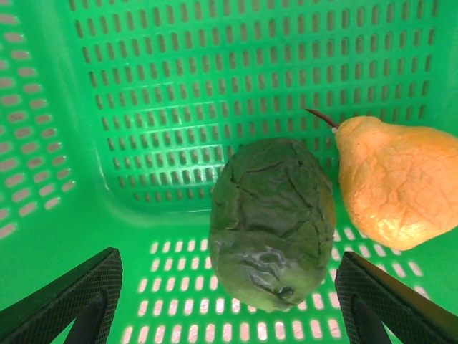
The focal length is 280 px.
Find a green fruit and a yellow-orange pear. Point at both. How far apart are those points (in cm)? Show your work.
Green fruit: pixel (272, 222), depth ≈ 9.5 cm
Yellow-orange pear: pixel (393, 179), depth ≈ 11.1 cm
Offset across the image ≈ 5.3 cm
Depth offset = 11.1 - 9.5 = 1.6 cm
Total distance = √(offset across the image² + depth offset²) = √(5.3² + 1.6²) = 5.5 cm
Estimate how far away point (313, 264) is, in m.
0.10
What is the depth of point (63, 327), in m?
0.07
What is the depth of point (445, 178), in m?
0.10
